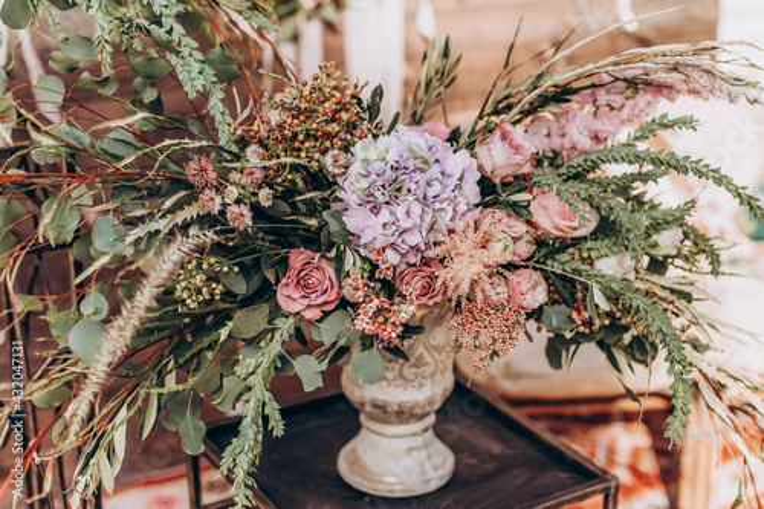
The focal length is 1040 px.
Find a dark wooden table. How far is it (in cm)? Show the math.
Pixel: (462, 427)
Endpoints: (190, 460), (618, 482)
Size in the image = sqrt((618 - 190)^2 + (482 - 460)^2) = 429 px
True size: about 54.9 cm
Depth = focal length * true size / size in the image = 1040 * 54.9 / 429 = 133.1 cm
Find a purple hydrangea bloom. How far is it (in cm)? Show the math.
Pixel: (405, 194)
Endpoints: (347, 228), (471, 158)
Size in the image = sqrt((471 - 347)^2 + (228 - 158)^2) = 142 px
True size: about 14.5 cm
Depth = focal length * true size / size in the image = 1040 * 14.5 / 142 = 106.2 cm
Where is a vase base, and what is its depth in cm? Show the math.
Pixel: (396, 463)
Endpoints: (338, 462), (454, 463)
Size in the image = sqrt((454 - 338)^2 + (463 - 462)^2) = 116 px
True size: about 14.0 cm
Depth = focal length * true size / size in the image = 1040 * 14.0 / 116 = 125.5 cm
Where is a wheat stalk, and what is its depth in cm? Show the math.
Pixel: (132, 324)
Endpoints: (66, 440), (193, 231)
Size in the image = sqrt((193 - 66)^2 + (440 - 231)^2) = 245 px
True size: about 24.3 cm
Depth = focal length * true size / size in the image = 1040 * 24.3 / 245 = 103.2 cm
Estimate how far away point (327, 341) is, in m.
1.084
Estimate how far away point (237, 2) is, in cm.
120.9
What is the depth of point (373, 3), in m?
1.738
